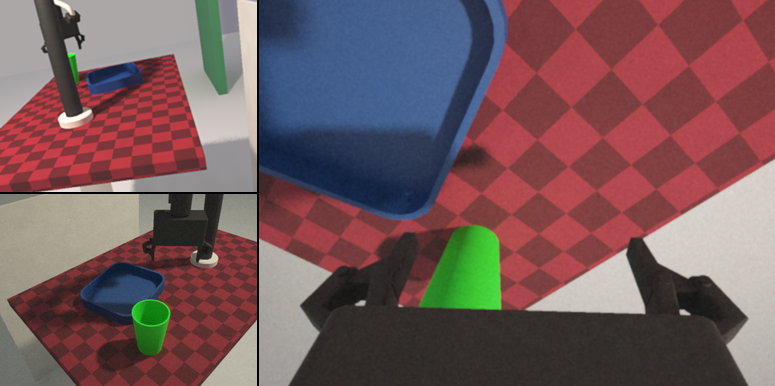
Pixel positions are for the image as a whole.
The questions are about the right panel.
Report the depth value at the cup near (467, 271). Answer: approx. 26.6cm
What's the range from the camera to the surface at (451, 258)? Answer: approx. 28.2cm
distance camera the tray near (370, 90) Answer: approx. 23.9cm
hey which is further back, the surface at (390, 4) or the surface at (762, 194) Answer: the surface at (762, 194)
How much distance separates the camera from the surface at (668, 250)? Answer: approx. 146.4cm
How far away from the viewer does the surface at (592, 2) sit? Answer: approx. 20.2cm
